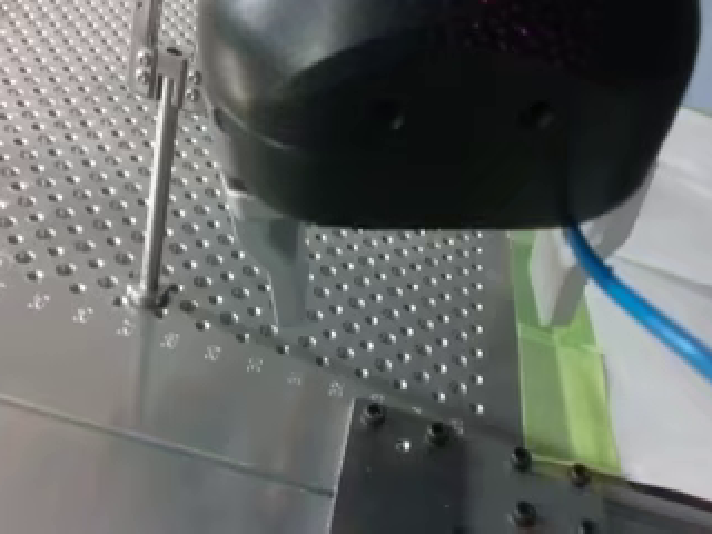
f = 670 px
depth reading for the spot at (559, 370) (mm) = 371
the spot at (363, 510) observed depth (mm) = 265
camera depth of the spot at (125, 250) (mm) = 350
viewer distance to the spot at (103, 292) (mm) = 323
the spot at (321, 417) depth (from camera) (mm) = 301
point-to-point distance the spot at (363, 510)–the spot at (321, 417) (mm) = 50
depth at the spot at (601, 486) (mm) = 316
